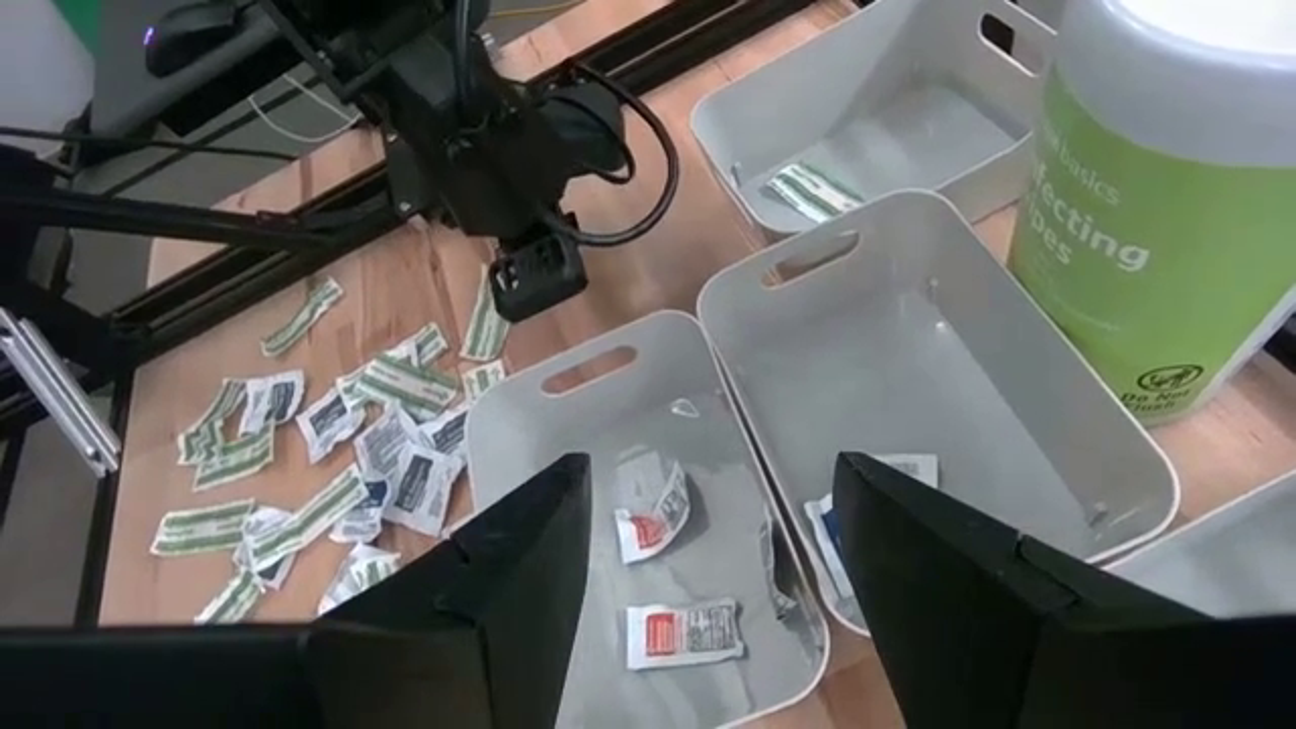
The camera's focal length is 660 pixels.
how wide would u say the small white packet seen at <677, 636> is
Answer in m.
The small white packet seen at <677, 636> is roughly 0.027m across.
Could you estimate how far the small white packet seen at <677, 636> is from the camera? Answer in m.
From the viewpoint of this photo, the small white packet seen at <677, 636> is 0.337m away.
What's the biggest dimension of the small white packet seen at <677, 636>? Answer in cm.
Taking its longest dimension, the small white packet seen at <677, 636> measures about 5.7cm.
